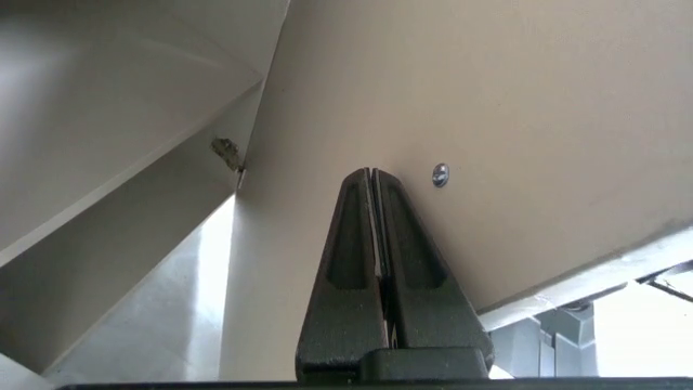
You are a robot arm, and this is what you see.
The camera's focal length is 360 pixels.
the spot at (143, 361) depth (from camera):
575 millimetres
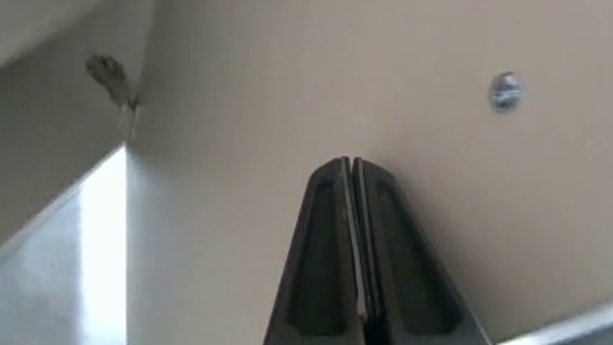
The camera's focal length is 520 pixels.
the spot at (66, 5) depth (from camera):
380 millimetres
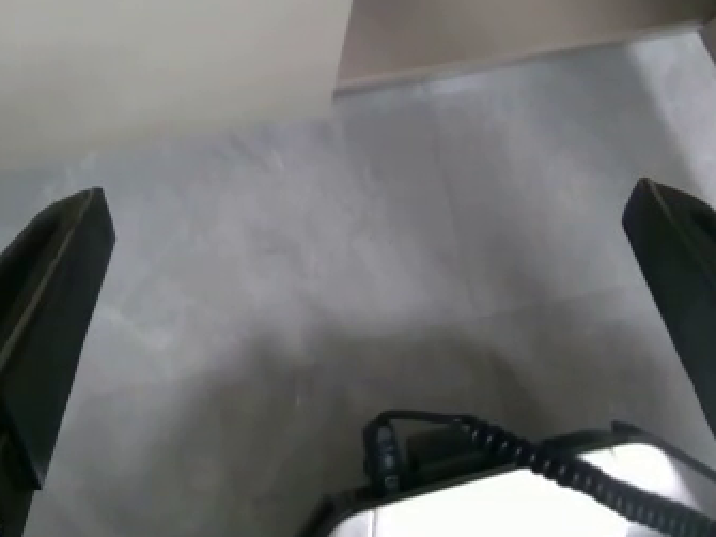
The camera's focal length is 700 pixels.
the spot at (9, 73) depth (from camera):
413 millimetres
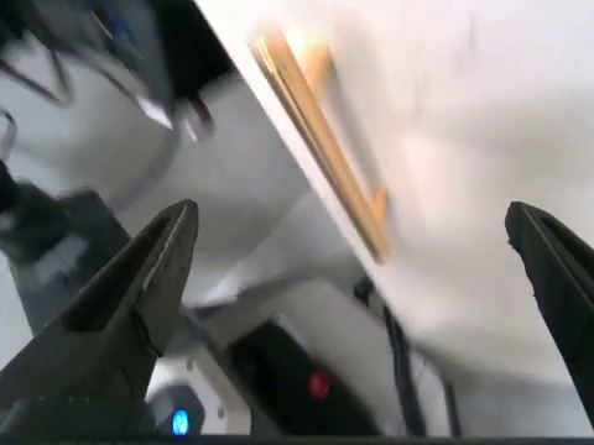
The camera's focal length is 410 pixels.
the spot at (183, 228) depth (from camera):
112 millimetres
